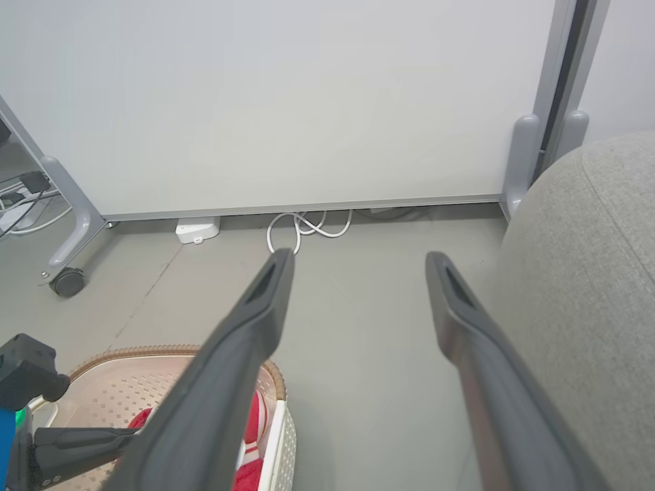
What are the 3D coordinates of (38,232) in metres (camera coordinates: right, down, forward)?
(-0.824, -0.038, 1.008)

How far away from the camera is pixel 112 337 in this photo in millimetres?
664

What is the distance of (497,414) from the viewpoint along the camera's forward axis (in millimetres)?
58

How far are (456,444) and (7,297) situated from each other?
999 millimetres

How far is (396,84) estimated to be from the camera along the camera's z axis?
52.7 centimetres

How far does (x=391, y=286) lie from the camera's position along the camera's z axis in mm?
628

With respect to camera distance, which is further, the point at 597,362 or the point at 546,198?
the point at 546,198

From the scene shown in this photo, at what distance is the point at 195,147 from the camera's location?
2.205 ft

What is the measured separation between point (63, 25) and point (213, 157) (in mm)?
297

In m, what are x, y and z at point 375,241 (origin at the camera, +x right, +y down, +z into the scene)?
(0.104, -0.008, 0.725)

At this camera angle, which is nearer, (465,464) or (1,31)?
(465,464)

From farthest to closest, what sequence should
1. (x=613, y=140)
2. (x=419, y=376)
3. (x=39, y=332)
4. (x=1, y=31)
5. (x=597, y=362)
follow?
(x=39, y=332) > (x=1, y=31) > (x=419, y=376) > (x=613, y=140) > (x=597, y=362)

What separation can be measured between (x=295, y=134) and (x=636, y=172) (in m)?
0.511

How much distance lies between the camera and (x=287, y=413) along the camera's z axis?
14.00 inches

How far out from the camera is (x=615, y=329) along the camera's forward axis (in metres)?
0.178

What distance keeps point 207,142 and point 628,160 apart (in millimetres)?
642

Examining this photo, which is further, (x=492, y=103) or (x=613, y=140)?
(x=492, y=103)

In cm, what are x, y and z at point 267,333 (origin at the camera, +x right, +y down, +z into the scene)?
(-1.5, 2.2, 8.5)

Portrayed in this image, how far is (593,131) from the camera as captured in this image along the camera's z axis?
52.4cm

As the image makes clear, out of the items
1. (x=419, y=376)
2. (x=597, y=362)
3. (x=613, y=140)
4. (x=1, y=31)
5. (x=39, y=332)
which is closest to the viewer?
(x=597, y=362)

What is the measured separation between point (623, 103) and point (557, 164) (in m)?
0.340

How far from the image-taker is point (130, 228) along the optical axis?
36.54 inches

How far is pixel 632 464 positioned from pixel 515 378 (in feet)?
0.543
